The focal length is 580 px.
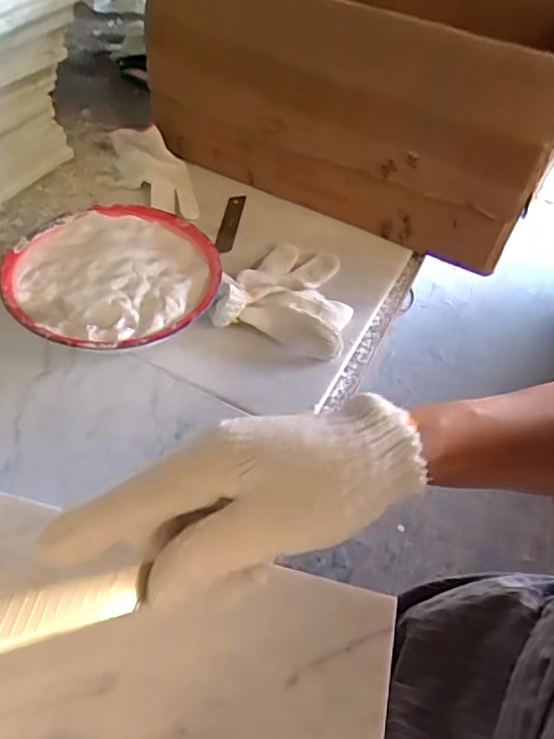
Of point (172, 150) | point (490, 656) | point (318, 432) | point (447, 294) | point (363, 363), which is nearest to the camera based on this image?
point (318, 432)

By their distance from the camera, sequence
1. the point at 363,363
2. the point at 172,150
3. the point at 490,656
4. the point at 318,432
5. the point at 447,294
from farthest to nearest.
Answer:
1. the point at 447,294
2. the point at 172,150
3. the point at 363,363
4. the point at 490,656
5. the point at 318,432

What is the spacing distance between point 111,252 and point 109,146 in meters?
0.266

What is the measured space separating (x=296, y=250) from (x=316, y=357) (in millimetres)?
129

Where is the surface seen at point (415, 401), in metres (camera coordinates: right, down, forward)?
(0.402, 0.094, 1.688)

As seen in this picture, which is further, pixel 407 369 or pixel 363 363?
pixel 407 369

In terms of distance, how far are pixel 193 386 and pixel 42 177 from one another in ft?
1.106

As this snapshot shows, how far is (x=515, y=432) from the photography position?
0.289 meters

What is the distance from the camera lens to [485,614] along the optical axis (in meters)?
0.457

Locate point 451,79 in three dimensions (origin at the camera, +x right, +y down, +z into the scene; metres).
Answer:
(0.138, -0.230, 0.462)

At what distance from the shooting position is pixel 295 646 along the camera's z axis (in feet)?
0.923

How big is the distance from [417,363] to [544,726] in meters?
1.373

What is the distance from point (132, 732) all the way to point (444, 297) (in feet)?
4.877

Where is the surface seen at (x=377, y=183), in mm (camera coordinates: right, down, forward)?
(95, -176, 550)

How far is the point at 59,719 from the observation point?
0.251 metres

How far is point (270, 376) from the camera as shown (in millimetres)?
471

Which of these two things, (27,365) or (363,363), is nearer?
(27,365)

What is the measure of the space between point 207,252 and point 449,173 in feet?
0.743

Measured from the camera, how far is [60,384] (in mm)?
451

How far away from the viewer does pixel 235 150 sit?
1.980ft

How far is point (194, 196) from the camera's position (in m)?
0.616

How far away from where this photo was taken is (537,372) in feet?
5.646

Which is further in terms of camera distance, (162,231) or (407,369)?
(407,369)
